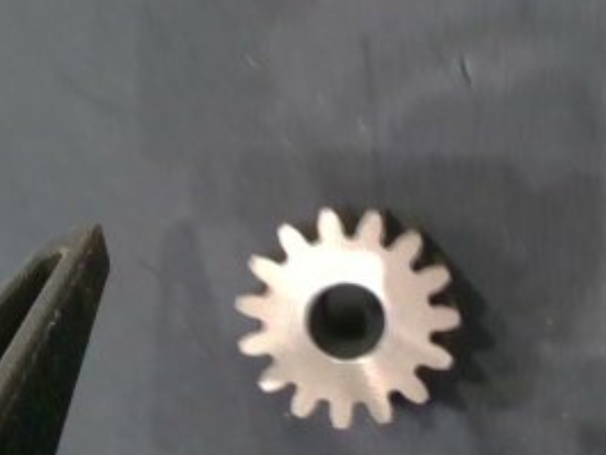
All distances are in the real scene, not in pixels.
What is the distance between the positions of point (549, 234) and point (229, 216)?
2.72 inches

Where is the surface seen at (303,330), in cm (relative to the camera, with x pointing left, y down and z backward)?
(0.0, 2.0, -14.1)

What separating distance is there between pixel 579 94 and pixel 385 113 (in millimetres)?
40

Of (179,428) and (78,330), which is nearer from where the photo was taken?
(78,330)

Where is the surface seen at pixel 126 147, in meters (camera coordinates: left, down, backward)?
(0.039, -0.018, -0.167)

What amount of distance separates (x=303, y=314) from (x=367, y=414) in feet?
0.125

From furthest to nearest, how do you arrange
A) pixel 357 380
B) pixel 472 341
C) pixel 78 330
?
pixel 472 341 > pixel 357 380 > pixel 78 330

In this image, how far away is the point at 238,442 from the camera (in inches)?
6.69

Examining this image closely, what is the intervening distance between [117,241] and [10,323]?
7.0 centimetres

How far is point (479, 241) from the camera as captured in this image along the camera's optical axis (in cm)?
15.8

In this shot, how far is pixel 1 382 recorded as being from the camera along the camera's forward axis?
0.087 metres

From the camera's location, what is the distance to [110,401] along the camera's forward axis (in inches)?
6.82

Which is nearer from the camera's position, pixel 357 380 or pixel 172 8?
pixel 357 380

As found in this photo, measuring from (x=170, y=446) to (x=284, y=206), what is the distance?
0.206 ft

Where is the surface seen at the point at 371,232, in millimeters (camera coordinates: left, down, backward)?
(-13, 1, -138)

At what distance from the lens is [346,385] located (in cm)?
14.1

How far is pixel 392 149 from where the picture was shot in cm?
15.9

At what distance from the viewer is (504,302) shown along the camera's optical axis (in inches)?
6.24

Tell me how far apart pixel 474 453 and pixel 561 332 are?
3.3 centimetres

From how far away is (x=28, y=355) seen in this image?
9.3 centimetres

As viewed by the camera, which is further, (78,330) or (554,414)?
(554,414)

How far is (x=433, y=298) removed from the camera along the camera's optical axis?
159 millimetres

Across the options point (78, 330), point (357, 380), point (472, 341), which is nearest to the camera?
point (78, 330)
